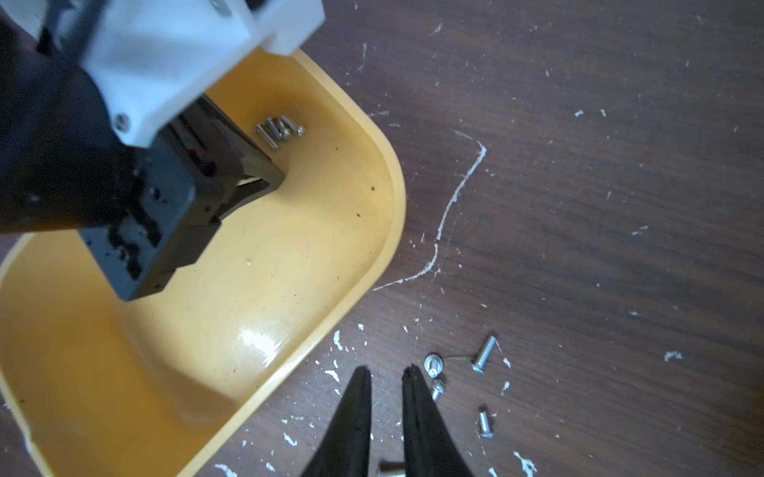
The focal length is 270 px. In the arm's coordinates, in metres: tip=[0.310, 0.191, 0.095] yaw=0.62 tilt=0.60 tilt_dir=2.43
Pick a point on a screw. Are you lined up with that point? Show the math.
Screw: pixel (489, 343)
Going straight down, the gripper lands at: (403, 330)
Error right in the image ≈ 0.055 m
Error up in the image ≈ -0.005 m
Image right, in the arm's axes = (cos(yaw), sin(yaw)) = (cos(0.62), sin(0.62)) = (0.814, 0.581)
Image up, in the arm's axes = (-sin(yaw), cos(yaw)) = (-0.581, 0.814)
Move = error right × image right + error up × image up = 0.055 × (0.814, 0.581) + (-0.005) × (-0.581, 0.814) = (0.048, 0.028) m
New position = tip + move = (0.310, 0.191) + (0.048, 0.028) = (0.358, 0.219) m
Length of the move = √(0.048² + 0.028²) = 0.056 m
Lined up (within 0.02 m)? 0.056 ≥ 0.02, so no
